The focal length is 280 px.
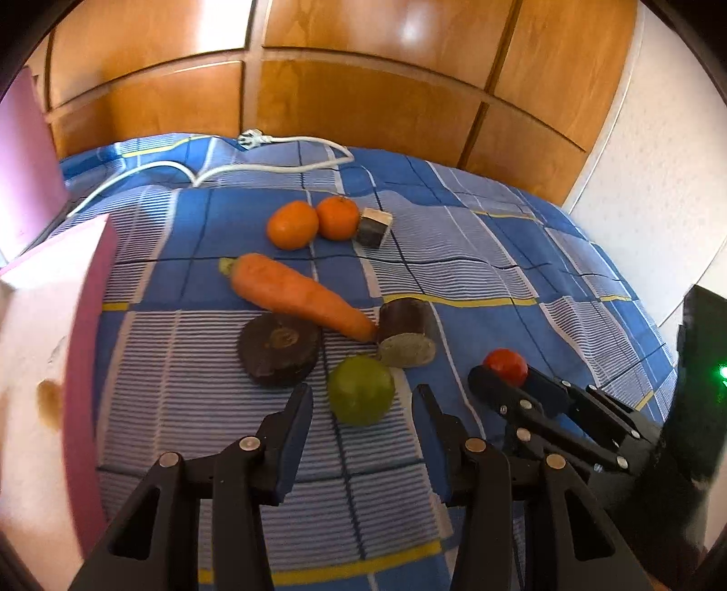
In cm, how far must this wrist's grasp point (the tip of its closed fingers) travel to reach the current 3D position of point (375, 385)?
1.1

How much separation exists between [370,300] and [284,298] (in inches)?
2.49

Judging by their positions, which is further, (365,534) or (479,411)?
(479,411)

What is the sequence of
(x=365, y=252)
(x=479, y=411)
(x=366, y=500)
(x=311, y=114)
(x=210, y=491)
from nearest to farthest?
1. (x=210, y=491)
2. (x=366, y=500)
3. (x=479, y=411)
4. (x=365, y=252)
5. (x=311, y=114)

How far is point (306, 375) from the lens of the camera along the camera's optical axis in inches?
5.40

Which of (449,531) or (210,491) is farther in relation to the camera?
(449,531)

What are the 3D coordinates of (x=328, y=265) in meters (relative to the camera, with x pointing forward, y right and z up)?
(0.206, -0.024, 0.038)

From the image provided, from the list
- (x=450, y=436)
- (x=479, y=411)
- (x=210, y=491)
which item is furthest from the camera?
(x=479, y=411)

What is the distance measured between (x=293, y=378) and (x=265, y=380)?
14 millimetres

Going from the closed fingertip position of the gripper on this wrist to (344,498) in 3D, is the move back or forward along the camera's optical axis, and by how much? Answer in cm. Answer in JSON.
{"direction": "back", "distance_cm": 2.5}

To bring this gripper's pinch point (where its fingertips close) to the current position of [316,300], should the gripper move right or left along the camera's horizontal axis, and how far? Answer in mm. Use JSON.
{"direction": "left", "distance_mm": 24}

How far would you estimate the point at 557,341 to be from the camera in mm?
203

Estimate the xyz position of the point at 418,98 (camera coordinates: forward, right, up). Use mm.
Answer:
(336, 91, 343)

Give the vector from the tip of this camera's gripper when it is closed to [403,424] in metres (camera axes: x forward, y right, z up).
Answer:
(0.006, 0.022, -0.021)

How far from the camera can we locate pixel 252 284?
153mm

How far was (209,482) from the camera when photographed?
0.061m

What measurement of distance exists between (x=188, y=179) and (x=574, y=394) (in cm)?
41.5

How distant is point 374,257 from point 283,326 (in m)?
0.112

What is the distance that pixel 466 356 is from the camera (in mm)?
175

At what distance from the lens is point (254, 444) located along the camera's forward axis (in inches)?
2.89

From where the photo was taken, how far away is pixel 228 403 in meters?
0.124

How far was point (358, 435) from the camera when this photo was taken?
12.8cm

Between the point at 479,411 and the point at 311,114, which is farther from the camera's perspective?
the point at 311,114

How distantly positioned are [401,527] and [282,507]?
5.4 centimetres

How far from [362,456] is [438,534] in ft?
0.182

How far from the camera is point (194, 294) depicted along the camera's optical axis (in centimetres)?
16.1

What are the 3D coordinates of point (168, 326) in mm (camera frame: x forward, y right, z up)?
(142, -117, -6)
